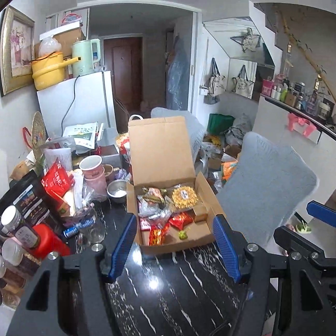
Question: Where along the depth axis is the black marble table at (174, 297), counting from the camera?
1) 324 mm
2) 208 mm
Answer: 1

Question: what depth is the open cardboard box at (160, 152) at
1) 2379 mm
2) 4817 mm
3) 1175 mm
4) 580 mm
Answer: 4

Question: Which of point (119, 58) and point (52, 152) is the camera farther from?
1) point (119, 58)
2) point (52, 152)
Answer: 1

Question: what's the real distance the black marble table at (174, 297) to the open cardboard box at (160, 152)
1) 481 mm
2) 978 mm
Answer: 1

